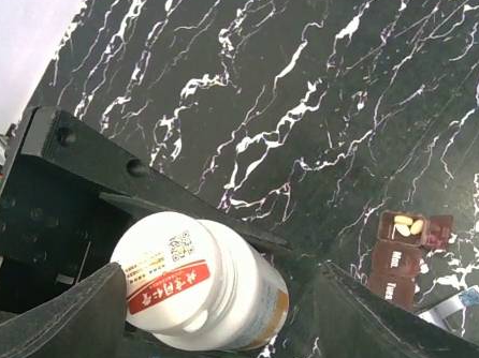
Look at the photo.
Question: If only the left half of the picture were kept, would the lid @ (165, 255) be cropped out?
Answer: no

Question: Which side of the frame, right or left, holds the lid?
Answer: left

